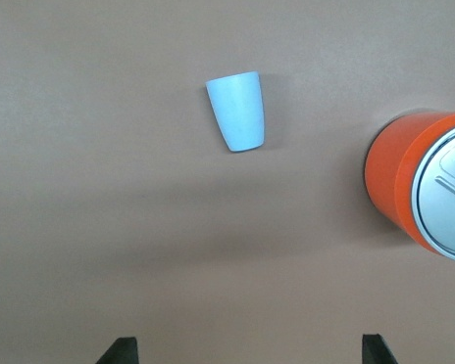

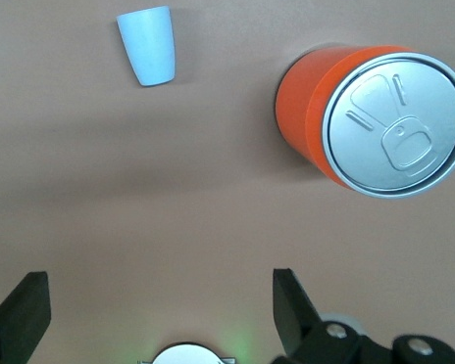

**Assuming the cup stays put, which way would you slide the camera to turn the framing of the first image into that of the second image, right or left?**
Right.

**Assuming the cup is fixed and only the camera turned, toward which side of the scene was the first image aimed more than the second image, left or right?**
Left.

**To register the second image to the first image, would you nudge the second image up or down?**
Down.

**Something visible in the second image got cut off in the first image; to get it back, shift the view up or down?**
Down.

